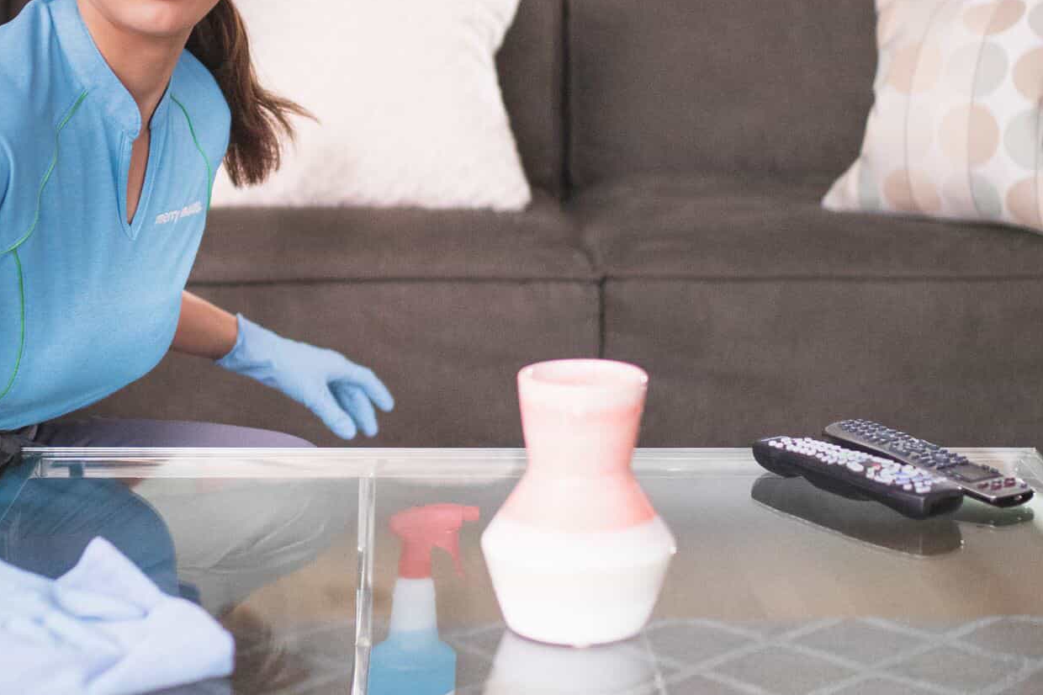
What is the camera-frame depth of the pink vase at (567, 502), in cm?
143.6
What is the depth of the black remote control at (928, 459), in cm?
178.6
